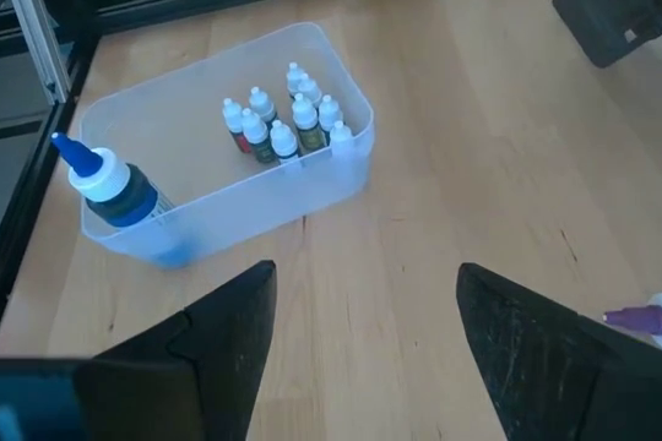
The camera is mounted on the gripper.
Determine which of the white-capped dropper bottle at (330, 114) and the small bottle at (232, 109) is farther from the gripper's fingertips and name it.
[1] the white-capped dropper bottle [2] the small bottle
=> 2
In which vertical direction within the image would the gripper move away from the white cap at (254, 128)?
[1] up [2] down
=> 2
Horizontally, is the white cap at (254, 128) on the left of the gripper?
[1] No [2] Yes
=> 2
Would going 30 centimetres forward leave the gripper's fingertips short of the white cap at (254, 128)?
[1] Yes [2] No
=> 2
